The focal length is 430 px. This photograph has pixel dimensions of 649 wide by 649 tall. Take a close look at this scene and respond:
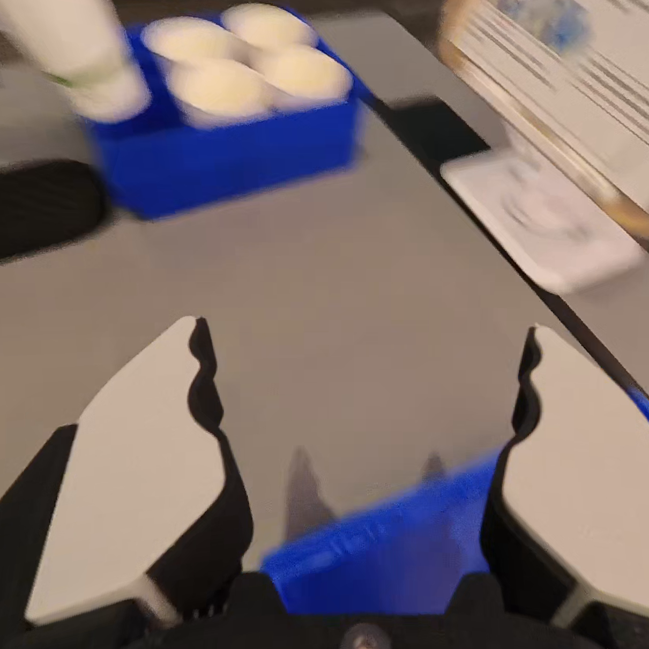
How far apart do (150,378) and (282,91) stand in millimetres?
462

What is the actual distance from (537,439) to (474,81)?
0.47m

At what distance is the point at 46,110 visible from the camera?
642 mm

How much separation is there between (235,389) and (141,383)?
313mm

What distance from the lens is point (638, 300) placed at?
466 millimetres

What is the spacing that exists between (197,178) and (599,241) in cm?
48.3

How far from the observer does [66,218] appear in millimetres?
501

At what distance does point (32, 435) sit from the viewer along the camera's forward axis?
38.2cm

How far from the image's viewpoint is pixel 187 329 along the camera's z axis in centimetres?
11.9

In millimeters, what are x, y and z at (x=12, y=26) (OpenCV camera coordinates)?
(-235, -225, 374)

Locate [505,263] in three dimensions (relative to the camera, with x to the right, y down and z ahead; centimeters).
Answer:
(21.5, -7.0, 49.6)

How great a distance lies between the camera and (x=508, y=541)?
64 mm

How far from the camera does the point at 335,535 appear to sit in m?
0.25

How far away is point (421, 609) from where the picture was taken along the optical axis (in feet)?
0.98

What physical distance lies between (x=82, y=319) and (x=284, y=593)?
1.045 feet

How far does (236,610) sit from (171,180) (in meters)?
0.50

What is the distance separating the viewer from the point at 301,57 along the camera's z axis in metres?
0.52

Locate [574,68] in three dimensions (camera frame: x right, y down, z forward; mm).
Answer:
(223, -225, 377)
